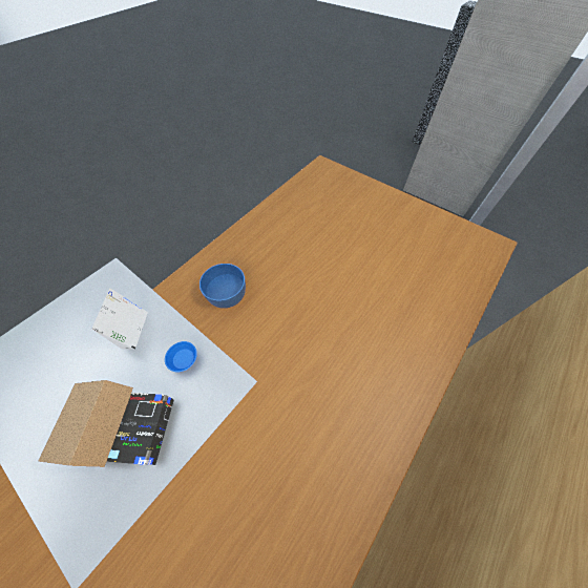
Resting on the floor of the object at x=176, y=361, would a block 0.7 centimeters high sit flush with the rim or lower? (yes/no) yes
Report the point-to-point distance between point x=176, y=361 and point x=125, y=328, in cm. 10.7 centimeters
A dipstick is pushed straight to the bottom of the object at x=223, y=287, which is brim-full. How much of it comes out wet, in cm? 3.0 centimeters
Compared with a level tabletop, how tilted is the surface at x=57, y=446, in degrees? 28°
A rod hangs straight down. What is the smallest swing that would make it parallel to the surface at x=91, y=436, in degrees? 28°
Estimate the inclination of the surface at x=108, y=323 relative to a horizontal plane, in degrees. 73°
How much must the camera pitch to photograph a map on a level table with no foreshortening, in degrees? 32°
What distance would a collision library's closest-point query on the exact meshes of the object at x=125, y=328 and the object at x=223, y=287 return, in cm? 11.2 centimeters
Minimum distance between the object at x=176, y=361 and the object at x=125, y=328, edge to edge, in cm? 6.9 centimeters
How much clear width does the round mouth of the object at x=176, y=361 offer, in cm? 5.0 centimeters
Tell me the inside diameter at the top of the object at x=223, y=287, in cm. 8.2 centimeters
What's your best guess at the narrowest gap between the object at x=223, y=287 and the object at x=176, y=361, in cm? 8.2 centimeters
